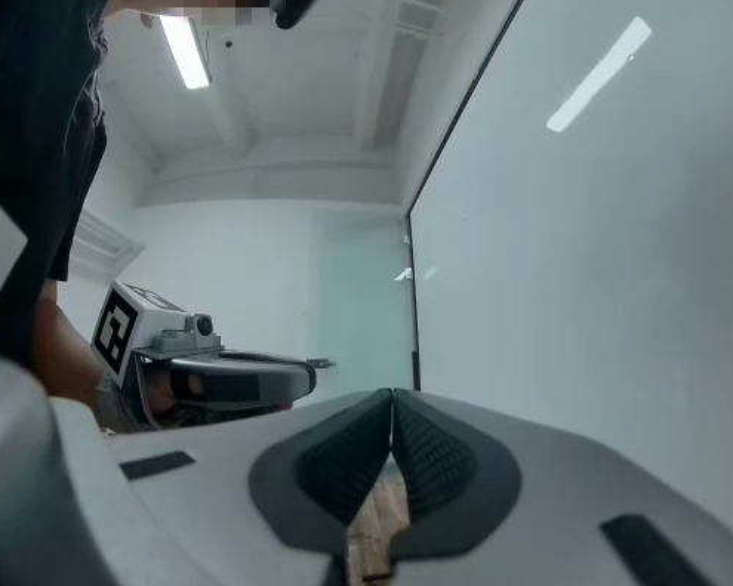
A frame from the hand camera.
the point at (382, 96) range from camera: 1.93 m
far object the point at (418, 182) vs the point at (403, 175): the point at (403, 175)
the point at (282, 290) depth (from camera): 2.02 m
farther one between the point at (375, 176) and the point at (590, 216): the point at (375, 176)
sensor-to-point at (302, 187) distance: 2.37 m
the point at (382, 96) ↔ the point at (282, 290) distance: 2.30 m
